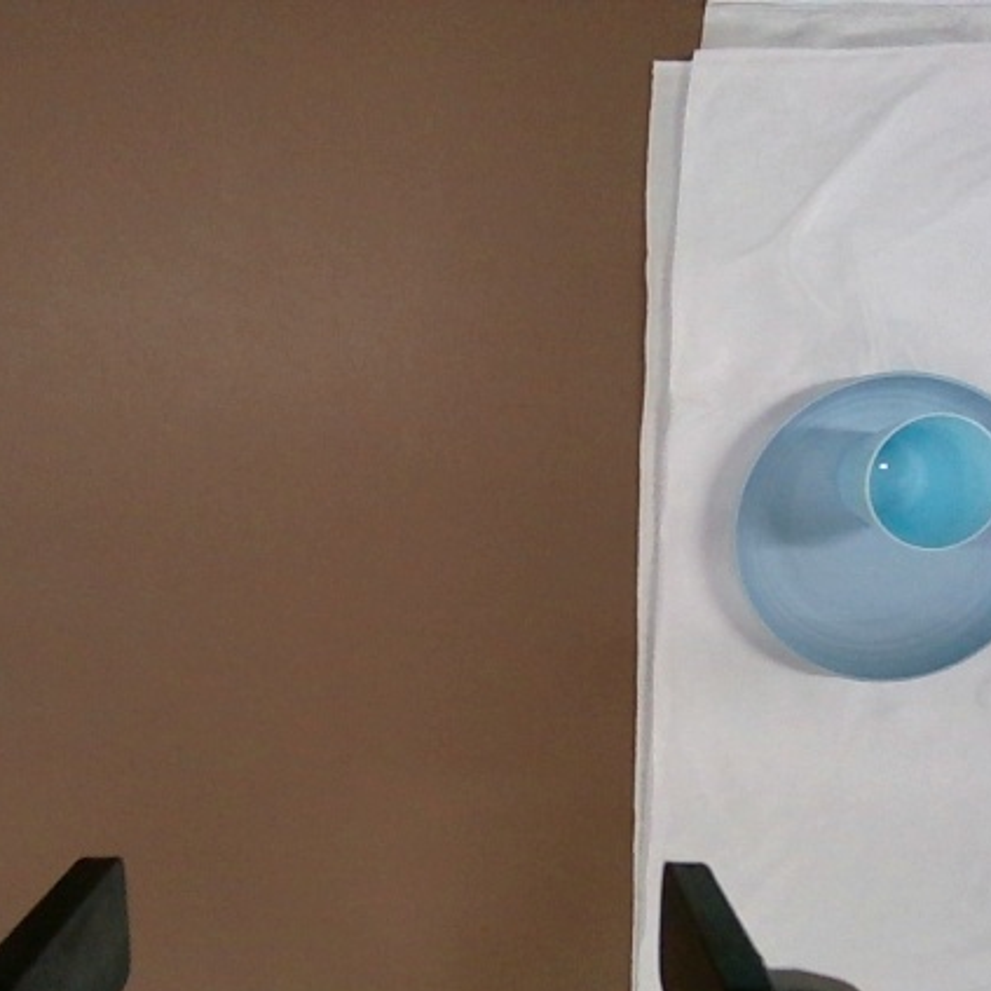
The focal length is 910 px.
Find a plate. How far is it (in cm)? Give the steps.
Pixel: (872, 607)
Endpoints: (894, 373), (894, 678)
Size in the image = 678 − 373 = 305 px
True size ≈ 19.6 cm
Distance from the camera = focal length × true size ÷ size in the image = 910 × 19.6 ÷ 305 = 58.5 cm
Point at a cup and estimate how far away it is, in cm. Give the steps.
Pixel: (928, 479)
Endpoints: (902, 422), (950, 546)
Size in the image = √((950 − 902)² + (546 − 422)²) = 133 px
True size ≈ 8.3 cm
Distance from the camera = focal length × true size ÷ size in the image = 910 × 8.3 ÷ 133 = 56.8 cm
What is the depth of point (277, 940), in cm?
68.5
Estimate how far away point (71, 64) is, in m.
0.588
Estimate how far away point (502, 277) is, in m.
0.588
